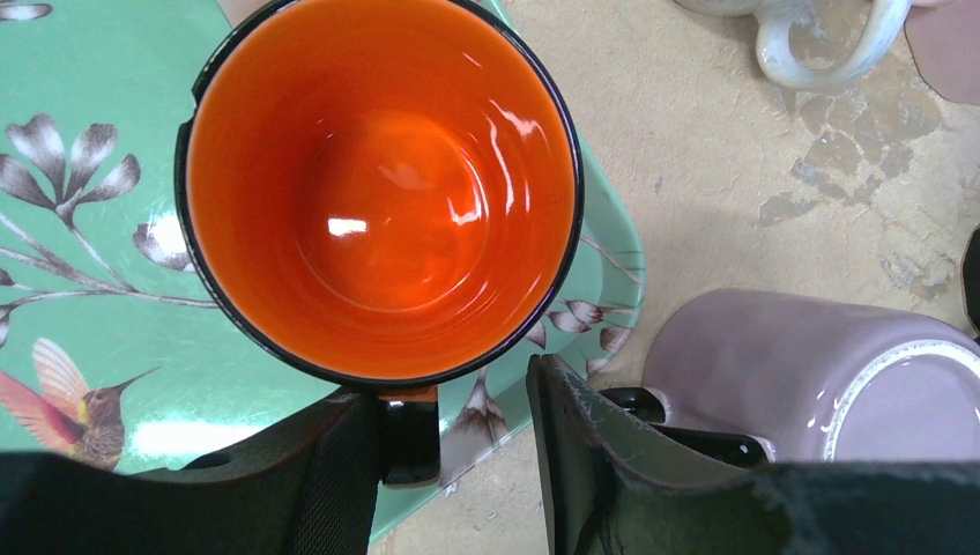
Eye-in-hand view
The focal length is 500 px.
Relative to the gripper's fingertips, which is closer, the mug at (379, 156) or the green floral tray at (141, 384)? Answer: the mug
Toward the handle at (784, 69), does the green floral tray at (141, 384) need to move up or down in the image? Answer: up
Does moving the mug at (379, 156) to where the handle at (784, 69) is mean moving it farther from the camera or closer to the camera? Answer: farther
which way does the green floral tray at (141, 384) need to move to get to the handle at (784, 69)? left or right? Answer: right
